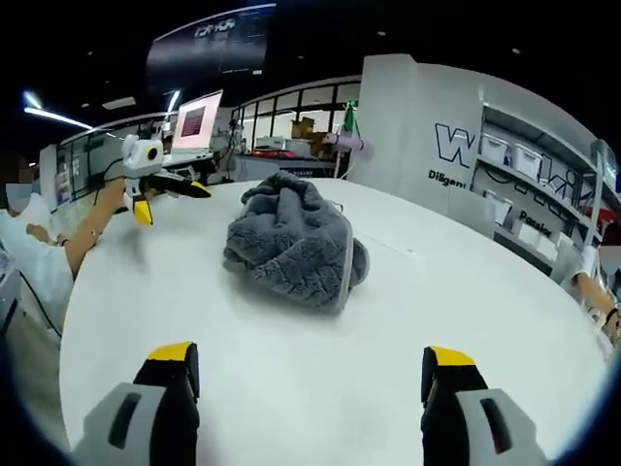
1. Judging from the image, how far is the spot at column 325, row 414 from the towel located at column 296, row 243?
Around 16.0 centimeters
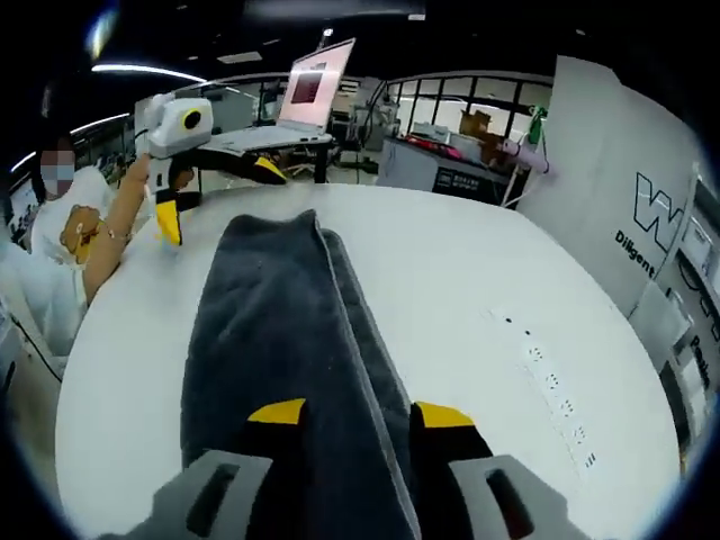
2. Judging from the image, how far is the spot at column 165, row 351 from the towel located at column 270, row 304?
Around 12.2 centimeters
